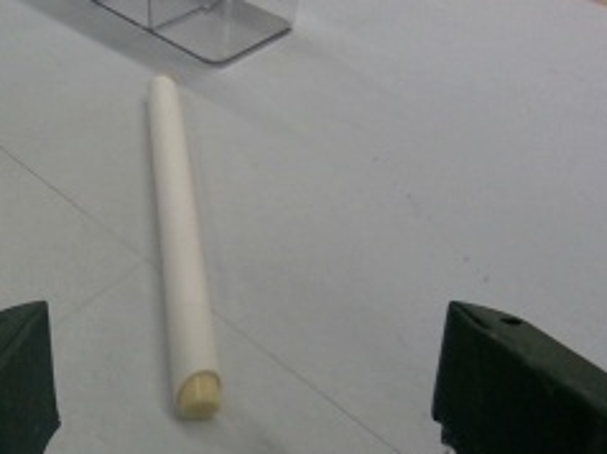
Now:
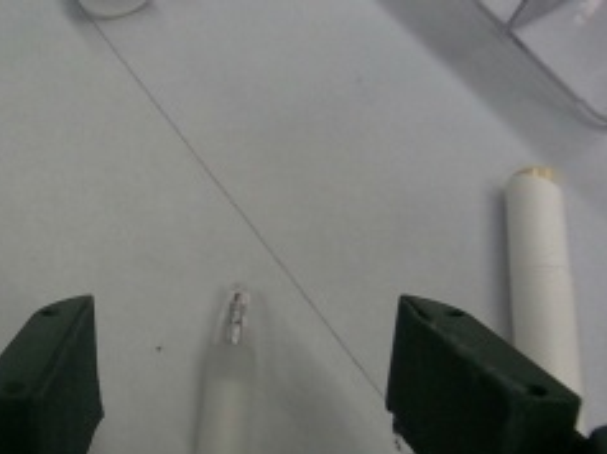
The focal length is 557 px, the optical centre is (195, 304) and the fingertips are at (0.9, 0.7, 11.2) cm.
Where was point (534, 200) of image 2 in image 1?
[157, 89]
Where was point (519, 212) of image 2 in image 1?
[151, 98]
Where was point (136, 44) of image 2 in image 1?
out of view
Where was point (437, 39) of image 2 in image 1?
[110, 41]
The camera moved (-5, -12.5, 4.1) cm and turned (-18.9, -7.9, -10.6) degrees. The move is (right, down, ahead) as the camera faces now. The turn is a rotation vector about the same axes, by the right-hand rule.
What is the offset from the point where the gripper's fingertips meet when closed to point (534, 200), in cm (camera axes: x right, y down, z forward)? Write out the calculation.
In image 1: (157, 89)
Lens distortion: small
Without the rotation = (157, 89) rotated by (18.9, 7.9, 10.6) degrees = (303, -161)
Shift in y = -161 − 200 = -361 px
Pixels from centre = -161 − 304 = -465 px
Depth = (focal length × move down − pixels from centre × move ahead) / shift = (557 × (-12.5) − (-465) × 4.1) / (-361) = (-6962.5 − (-1906.5)) / (-361) = -5056 / (-361) = 14.0 cm
Right of the camera = (x − centre x) × depth / focal length = (534 − 195) × 14.0 / 557 = 8.5 cm
Down from the camera = (y − centre y) × depth / focal length = (200 − 304) × 14.0 / 557 = -2.6 cm
From the fingertips = (right, down, depth) − fingertips = (8.5, -2.6, 14.0) − (0.9, 0.7, 11.2) = (7.6, -3.3, 2.8) cm
Would closing now pinch that exact spot? no
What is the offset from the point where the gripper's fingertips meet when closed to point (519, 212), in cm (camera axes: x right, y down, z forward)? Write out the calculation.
In image 1: (151, 98)
Lens distortion: small
Without the rotation = (151, 98) rotated by (18.9, 7.9, 10.6) degrees = (294, -149)
Shift in y = -149 − 212 = -361 px
Pixels from centre = -149 − 304 = -453 px
Depth = (focal length × move down − pixels from centre × move ahead) / shift = (557 × (-12.5) − (-453) × 4.1) / (-361) = (-6962.5 − (-1857.3)) / (-361) = -5105.2 / (-361) = 14.1 cm
Right of the camera = (x − centre x) × depth / focal length = (519 − 195) × 14.1 / 557 = 8.2 cm
Down from the camera = (y − centre y) × depth / focal length = (212 − 304) × 14.1 / 557 = -2.3 cm
From the fingertips = (right, down, depth) − fingertips = (8.2, -2.3, 14.1) − (0.9, 0.7, 11.2) = (7.3, -3.0, 2.9) cm
Would closing now pinch that exact spot? no
